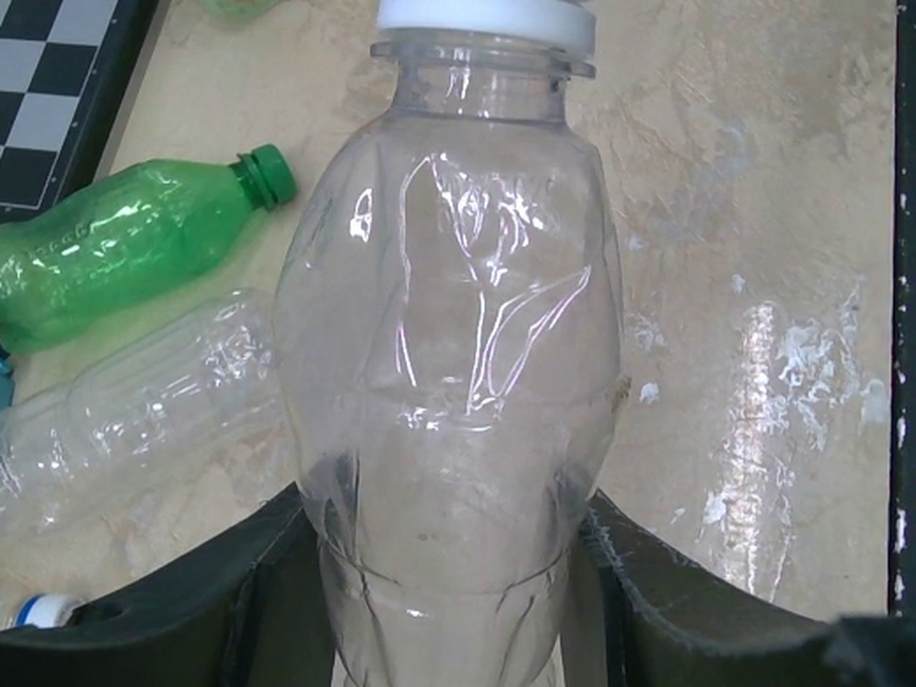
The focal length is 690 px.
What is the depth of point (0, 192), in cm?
37.5
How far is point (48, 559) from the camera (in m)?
0.334
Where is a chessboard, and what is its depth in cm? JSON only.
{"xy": [30, 23], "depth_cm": 40.8}
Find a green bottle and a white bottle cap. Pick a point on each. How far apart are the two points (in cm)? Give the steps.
Green bottle: at (152, 226), depth: about 32.4 cm
White bottle cap: at (50, 608), depth: about 30.2 cm
Gap across the image: about 17.8 cm
Depth gap = 32.4 - 30.2 = 2.2 cm
Straight-line distance = sqrt(gap across the image^2 + depth gap^2) = sqrt(17.8^2 + 2.2^2) = 17.9 cm
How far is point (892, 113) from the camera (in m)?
0.346
